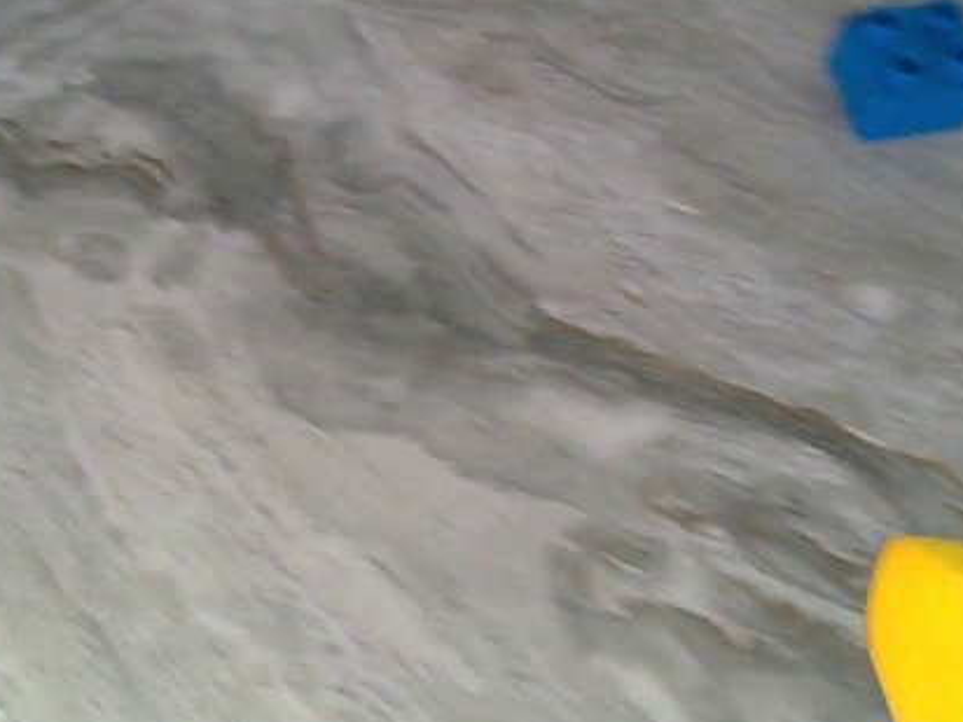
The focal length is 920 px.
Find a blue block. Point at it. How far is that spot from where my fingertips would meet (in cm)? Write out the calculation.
Where the fingertips would meet: at (405, 598), depth ~ 9.3 cm
Blue block: at (912, 68), depth ~ 24.5 cm
Ahead = object depth - fingertip depth = 24.5 - 9.3 = 15.2 cm
Right of the fingertips ~ 13.9 cm
Down from the fingertips ~ -8.5 cm
Total distance = sqrt(ahead**2 + right**2 + down**2) = sqrt(15.2**2 + 13.9**2 + (-8.5)**2) = 22.3 cm
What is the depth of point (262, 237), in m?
0.270
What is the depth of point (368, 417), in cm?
24.1
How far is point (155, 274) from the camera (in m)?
0.269
